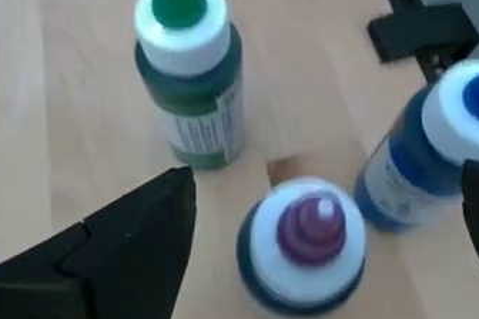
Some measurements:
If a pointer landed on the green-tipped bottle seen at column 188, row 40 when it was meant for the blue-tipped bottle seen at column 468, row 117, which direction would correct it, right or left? Right
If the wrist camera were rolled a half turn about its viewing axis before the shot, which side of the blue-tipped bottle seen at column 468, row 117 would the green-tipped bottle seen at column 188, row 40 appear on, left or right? Right
